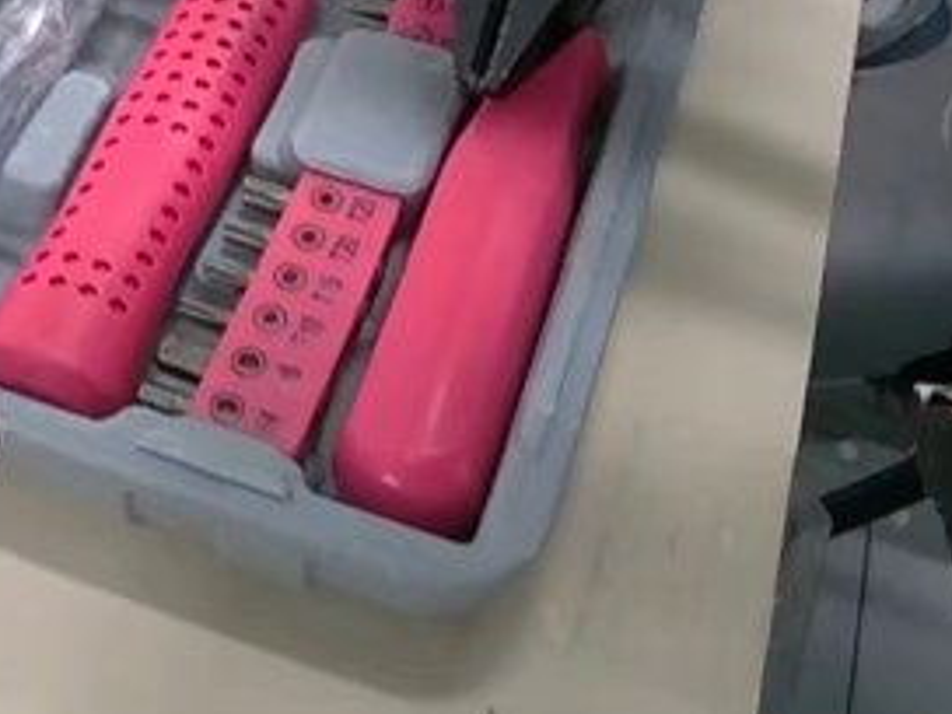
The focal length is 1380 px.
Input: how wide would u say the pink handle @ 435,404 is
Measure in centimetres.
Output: 2.1cm
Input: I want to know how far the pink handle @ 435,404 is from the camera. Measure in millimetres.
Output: 183mm
